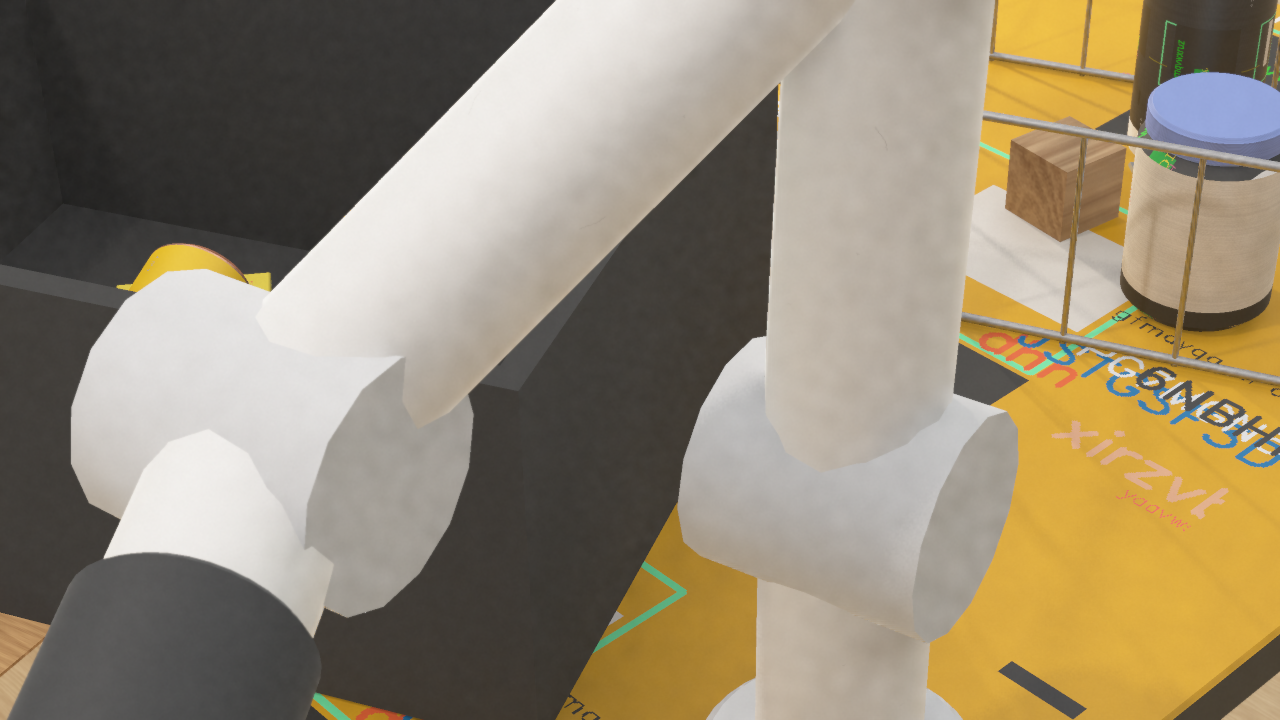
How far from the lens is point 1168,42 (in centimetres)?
120.1

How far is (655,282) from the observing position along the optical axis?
3.023 feet

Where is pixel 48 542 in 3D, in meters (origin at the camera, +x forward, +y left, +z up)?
(0.925, 0.236, -0.073)

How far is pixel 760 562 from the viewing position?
757mm

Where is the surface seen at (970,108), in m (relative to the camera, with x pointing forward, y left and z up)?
(0.676, -0.096, 0.073)

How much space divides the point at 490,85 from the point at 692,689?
1.142 ft

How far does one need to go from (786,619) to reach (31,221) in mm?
578

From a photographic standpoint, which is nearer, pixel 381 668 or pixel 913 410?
pixel 913 410

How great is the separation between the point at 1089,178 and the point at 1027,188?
0.110 feet

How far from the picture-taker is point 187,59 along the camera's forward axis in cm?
113.9

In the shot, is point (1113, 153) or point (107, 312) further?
point (1113, 153)

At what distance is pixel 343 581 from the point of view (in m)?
0.65

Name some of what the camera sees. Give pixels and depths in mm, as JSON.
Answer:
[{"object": "jar", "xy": [1225, 204], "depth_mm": 1068}]

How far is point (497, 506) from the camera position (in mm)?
827

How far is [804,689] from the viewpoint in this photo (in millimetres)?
787

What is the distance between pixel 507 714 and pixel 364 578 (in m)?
0.24

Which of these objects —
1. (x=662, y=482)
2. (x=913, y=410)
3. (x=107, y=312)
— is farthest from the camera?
(x=662, y=482)

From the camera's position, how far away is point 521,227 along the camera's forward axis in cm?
63.7
